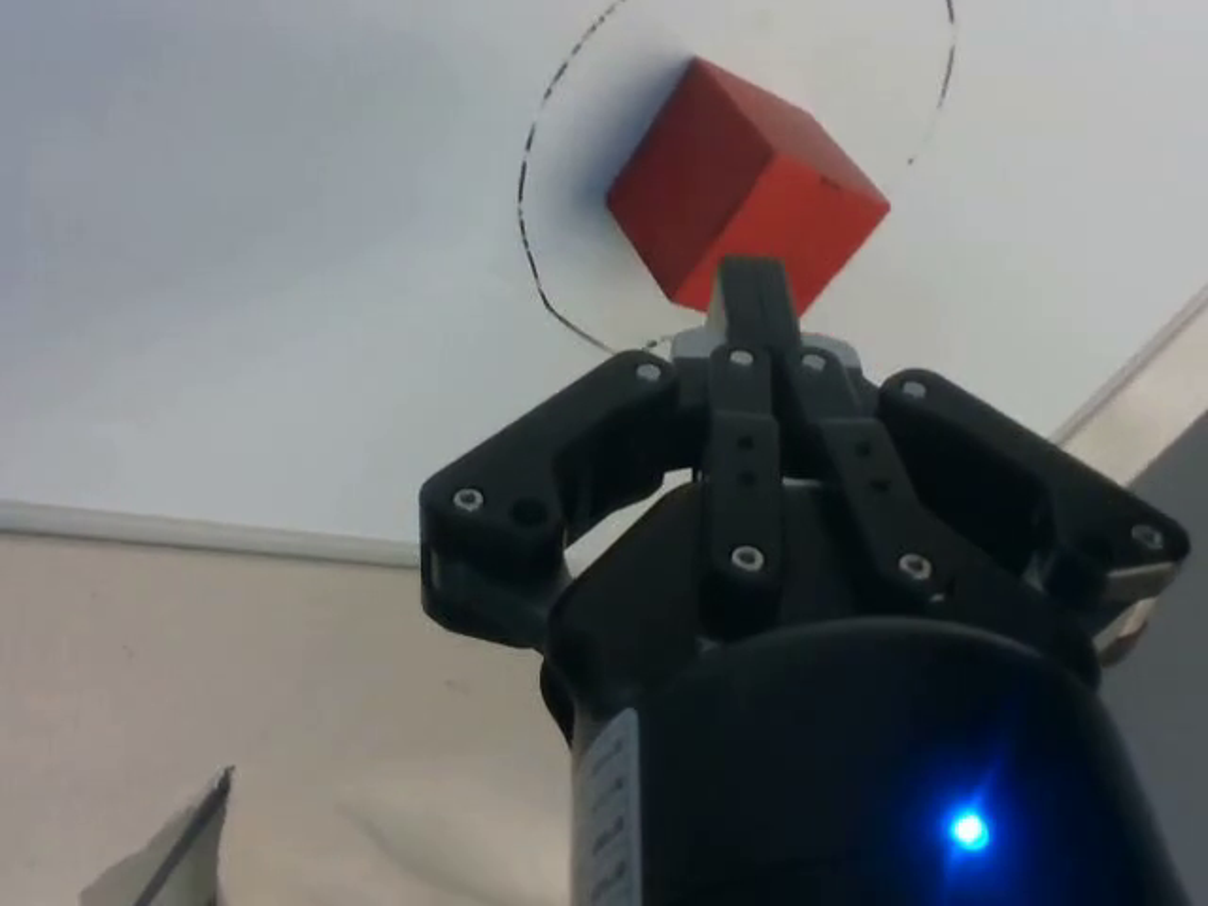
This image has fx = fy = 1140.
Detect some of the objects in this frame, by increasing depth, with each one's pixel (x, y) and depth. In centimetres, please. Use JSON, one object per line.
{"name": "red cube", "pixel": [727, 167], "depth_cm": 30.1}
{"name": "white board", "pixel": [265, 270], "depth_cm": 32.7}

